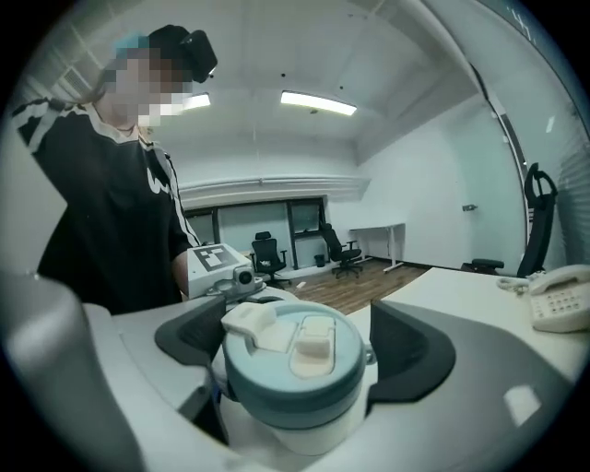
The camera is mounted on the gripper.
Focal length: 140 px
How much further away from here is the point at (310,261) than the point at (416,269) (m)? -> 1.36 m
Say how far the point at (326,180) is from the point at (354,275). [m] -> 1.99 m
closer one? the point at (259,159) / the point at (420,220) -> The point at (420,220)
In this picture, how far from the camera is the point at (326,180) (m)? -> 2.76 m
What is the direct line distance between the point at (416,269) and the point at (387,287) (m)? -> 0.86 m
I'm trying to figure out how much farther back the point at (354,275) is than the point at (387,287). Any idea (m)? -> 0.73 m
